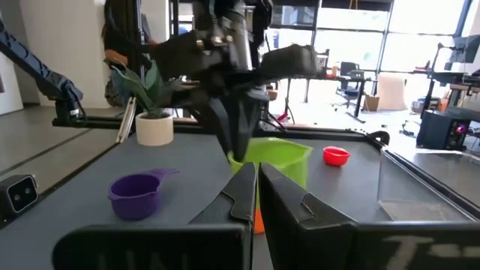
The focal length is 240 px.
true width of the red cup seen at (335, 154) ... 2.3 in
